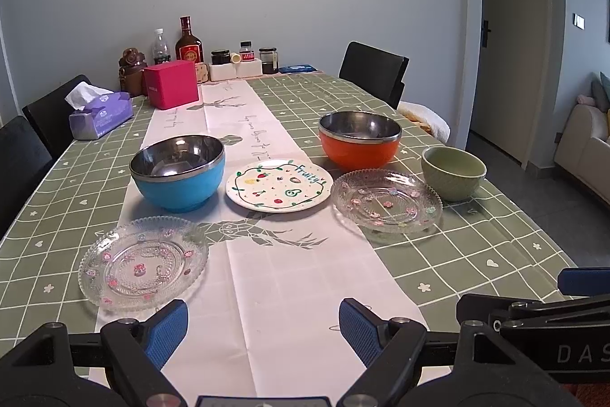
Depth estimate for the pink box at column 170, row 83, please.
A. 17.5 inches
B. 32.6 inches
B.
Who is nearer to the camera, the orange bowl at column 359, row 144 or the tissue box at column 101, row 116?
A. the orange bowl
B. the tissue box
A.
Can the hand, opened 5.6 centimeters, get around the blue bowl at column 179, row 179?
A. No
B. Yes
A.
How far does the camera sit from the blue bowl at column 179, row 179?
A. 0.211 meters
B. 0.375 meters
B.
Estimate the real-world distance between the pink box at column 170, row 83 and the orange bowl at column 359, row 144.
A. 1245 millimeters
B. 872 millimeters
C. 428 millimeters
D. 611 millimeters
D.
